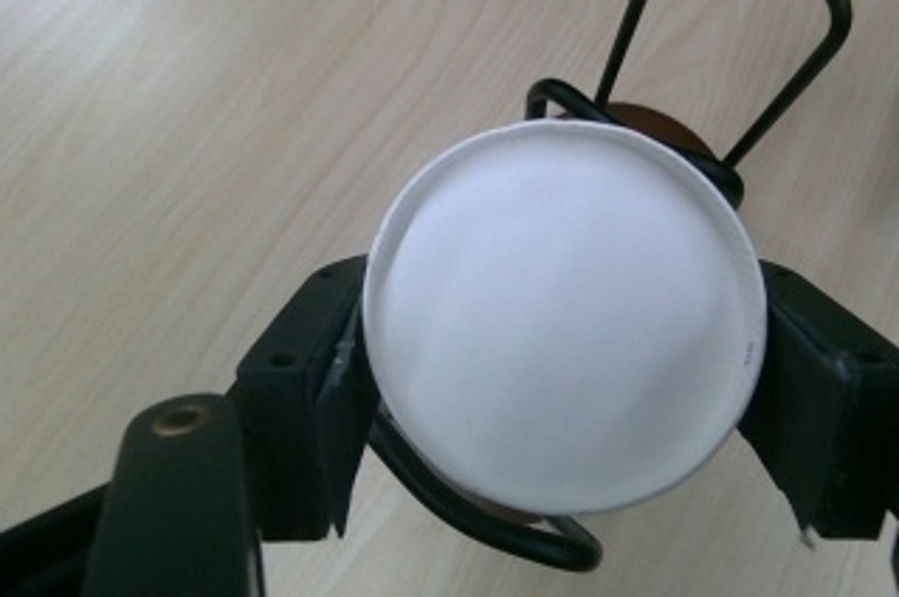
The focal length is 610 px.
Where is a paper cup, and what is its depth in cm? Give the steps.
Pixel: (562, 299)
Edges: (364, 318), (765, 318)
Size in the image = 765 - 364 = 401 px
Actual size: about 5.3 cm
Depth = focal length * actual size / size in the image = 610 * 5.3 / 401 = 8.1 cm
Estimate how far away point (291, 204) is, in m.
0.295
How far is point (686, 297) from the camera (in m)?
0.081
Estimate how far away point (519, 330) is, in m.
0.081
